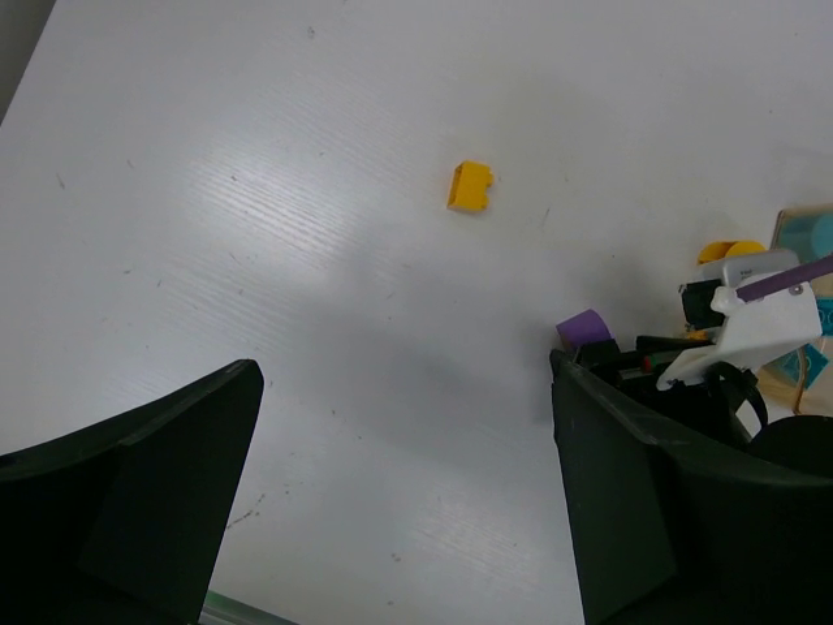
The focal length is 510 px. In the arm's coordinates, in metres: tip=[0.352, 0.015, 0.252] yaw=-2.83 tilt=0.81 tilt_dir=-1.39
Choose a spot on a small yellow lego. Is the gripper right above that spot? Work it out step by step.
Small yellow lego: at (473, 176)
Where the gripper would land: (366, 313)
Gap right in the image ≈ 0.071 m
Gap up in the image ≈ 0.097 m
Image right, in the arm's axes = (cos(yaw), sin(yaw)) = (cos(-2.83), sin(-2.83)) = (-0.952, -0.307)
Image up, in the arm's axes = (-sin(yaw), cos(yaw)) = (0.307, -0.952)
Move = gap right × image right + gap up × image up = 0.071 × (-0.952, -0.307) + 0.097 × (0.307, -0.952) = (-0.038, -0.114) m
New position = tip + move = (0.352, 0.015) + (-0.038, -0.114) = (0.314, -0.099) m
Distance to move = √((-0.038)² + (-0.114)²) = 0.120 m
Lined up (within 0.02 m)? 0.120 ≥ 0.02, so no
